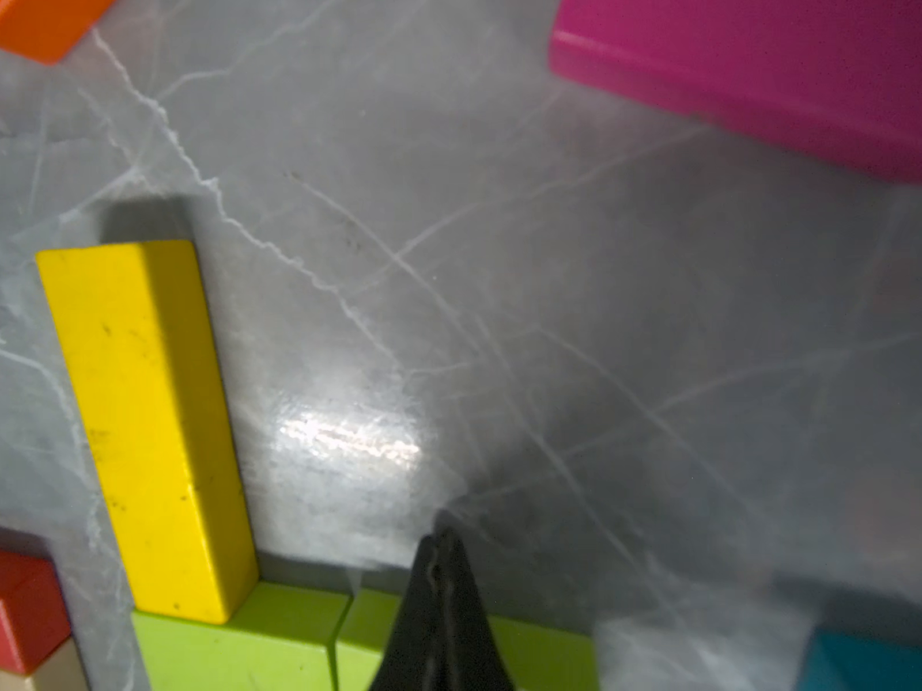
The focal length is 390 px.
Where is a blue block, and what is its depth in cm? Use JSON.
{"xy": [847, 663], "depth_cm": 7.5}
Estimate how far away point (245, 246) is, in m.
0.089
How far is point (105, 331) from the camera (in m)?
0.086
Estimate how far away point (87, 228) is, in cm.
9.8
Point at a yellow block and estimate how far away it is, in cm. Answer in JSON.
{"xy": [125, 296], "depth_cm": 8.3}
